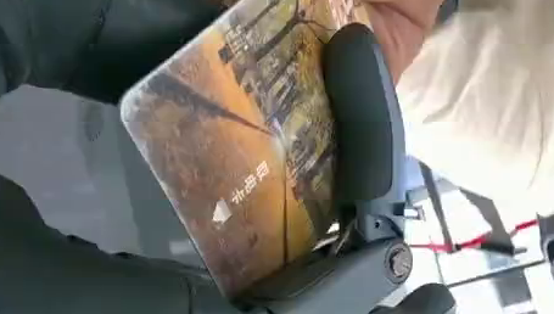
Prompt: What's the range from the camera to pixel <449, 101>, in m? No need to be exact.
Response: The camera is 0.57 m from pixel <449, 101>.

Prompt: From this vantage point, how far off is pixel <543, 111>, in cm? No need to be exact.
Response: Roughly 55 cm.

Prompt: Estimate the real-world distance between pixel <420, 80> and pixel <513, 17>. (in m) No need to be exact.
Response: About 0.12 m.

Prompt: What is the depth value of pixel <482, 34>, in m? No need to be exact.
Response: The camera is 0.56 m from pixel <482, 34>.

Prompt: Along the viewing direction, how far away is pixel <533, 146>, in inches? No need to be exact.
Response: The camera is 22 in from pixel <533, 146>.

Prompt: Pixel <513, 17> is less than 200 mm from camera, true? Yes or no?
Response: No.

